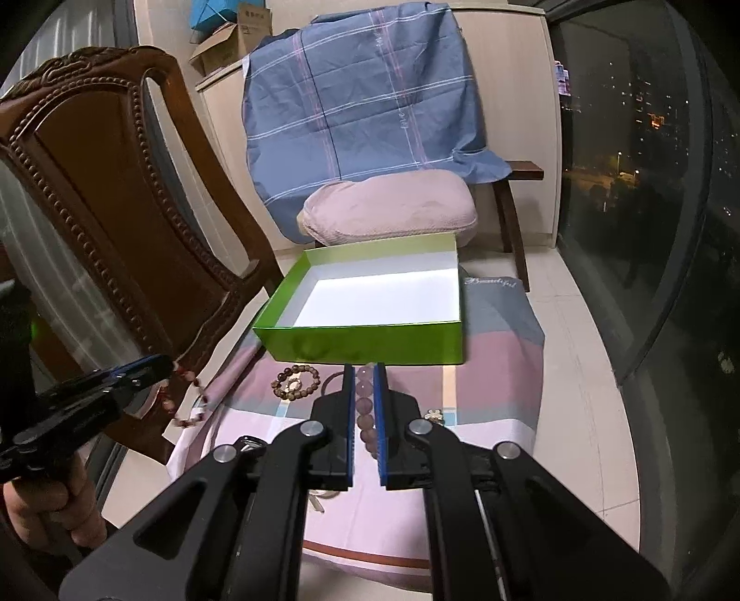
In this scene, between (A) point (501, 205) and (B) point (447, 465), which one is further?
(A) point (501, 205)

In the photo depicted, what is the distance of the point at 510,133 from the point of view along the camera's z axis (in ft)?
2.821

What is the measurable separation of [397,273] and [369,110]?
0.783 meters

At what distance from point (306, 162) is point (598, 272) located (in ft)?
3.867

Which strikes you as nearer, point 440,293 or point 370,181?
point 440,293

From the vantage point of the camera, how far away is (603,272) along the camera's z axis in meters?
0.731

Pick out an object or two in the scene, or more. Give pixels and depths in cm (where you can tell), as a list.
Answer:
- pillow (388, 208): 55.5 cm
- brown bead bracelet (296, 381)
- blue checked cloth (365, 106): 89.3 cm
- carved wooden chair (107, 208)
- pink bead bracelet (365, 407)
- dark glass window (647, 185)

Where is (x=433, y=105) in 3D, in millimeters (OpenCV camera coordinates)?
(248, -712, 843)

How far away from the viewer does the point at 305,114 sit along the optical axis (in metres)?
0.933

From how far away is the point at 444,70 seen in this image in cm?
74.5

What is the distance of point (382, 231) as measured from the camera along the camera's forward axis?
0.504m

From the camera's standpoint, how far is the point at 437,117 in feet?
2.836

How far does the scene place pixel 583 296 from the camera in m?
0.879

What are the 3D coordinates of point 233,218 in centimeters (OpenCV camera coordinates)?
(-22.6, -14.0, 43.6)

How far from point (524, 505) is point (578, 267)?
1.229 m

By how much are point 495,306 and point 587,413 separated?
555 millimetres

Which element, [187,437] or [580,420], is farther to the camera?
[580,420]

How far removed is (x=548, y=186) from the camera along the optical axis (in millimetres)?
954
